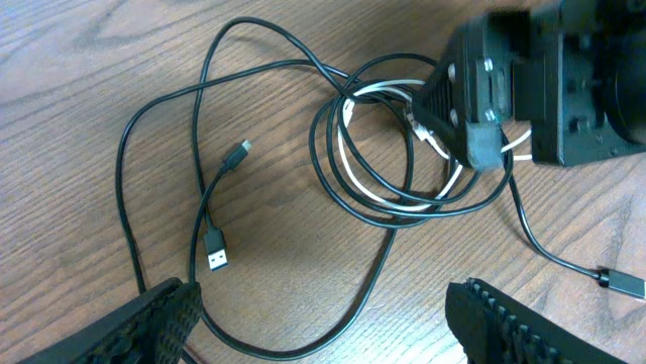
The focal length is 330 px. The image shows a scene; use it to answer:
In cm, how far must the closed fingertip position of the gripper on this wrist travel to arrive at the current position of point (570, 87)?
12.6

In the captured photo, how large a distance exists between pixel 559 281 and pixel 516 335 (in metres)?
0.239

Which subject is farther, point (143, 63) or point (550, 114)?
point (143, 63)

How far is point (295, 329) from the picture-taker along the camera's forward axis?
0.235 meters

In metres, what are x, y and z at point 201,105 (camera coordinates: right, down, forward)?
(-0.110, -0.068, 0.291)

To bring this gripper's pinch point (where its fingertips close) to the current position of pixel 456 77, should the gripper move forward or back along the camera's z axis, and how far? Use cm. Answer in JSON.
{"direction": "forward", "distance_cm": 6.0}

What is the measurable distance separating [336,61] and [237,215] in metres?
0.170

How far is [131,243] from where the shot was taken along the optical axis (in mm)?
248

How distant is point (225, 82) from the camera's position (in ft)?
0.982

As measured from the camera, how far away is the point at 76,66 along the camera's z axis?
300mm

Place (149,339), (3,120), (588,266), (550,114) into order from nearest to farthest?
(149,339)
(550,114)
(588,266)
(3,120)

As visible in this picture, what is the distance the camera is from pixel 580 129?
13.3cm

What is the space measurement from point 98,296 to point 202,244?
0.081 metres

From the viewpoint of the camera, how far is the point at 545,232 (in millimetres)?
264

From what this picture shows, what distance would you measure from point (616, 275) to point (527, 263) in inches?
2.59

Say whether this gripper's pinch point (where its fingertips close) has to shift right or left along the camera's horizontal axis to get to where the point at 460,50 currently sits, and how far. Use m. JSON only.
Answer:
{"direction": "right", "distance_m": 0.062}

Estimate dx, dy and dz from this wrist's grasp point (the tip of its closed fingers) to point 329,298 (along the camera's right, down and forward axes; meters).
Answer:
(0.004, 0.052, 0.147)

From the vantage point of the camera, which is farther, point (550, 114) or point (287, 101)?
point (287, 101)

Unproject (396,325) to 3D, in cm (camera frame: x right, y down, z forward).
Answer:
(5.1, 10.4, 23.8)

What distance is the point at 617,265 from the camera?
257 mm

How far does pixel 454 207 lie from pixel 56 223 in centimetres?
31.6

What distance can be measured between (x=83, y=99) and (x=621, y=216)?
474 millimetres

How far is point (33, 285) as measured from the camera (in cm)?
23.8

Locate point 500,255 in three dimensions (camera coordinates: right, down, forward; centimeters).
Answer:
(13.8, 5.8, 25.7)

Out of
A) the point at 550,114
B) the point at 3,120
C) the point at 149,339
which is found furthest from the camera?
the point at 3,120

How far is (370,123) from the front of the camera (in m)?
0.291
